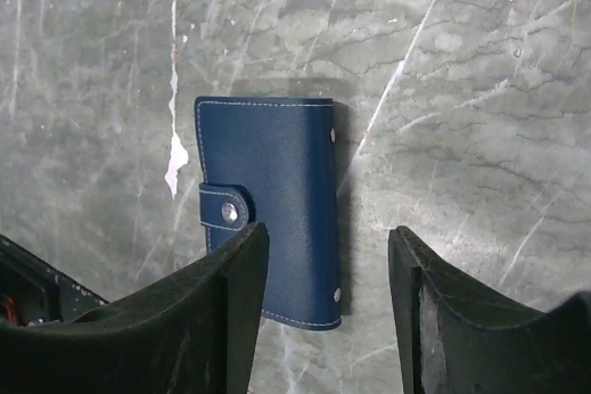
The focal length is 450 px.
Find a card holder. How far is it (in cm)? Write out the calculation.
Pixel: (267, 147)
Edge pixels: (263, 98), (272, 318)
Size in the image = sqrt((272 - 263)**2 + (318 - 98)**2) = 220 px
Physical size ~ 10.2 cm
Distance = focal length * physical size / size in the image = 450 * 10.2 / 220 = 20.9 cm
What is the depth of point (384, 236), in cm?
19.5
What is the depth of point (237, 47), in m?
0.219
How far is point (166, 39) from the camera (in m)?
0.244
